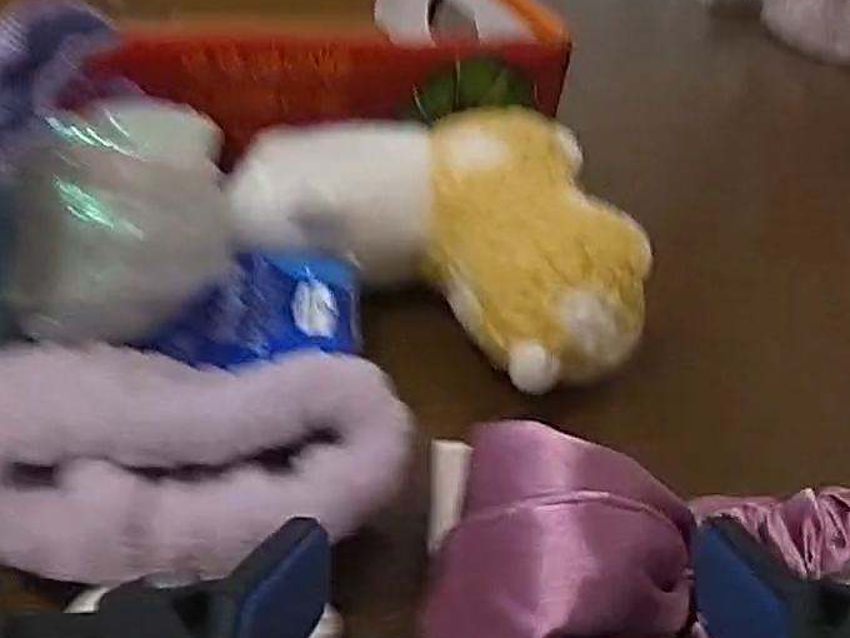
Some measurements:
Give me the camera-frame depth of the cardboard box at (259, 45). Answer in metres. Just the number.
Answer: 0.296
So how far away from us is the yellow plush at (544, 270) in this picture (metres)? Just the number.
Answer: 0.259
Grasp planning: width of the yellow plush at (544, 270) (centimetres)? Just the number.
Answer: 5.2
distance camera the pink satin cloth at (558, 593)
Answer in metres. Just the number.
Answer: 0.153
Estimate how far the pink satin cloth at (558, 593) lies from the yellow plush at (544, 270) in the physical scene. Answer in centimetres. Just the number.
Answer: 12.1
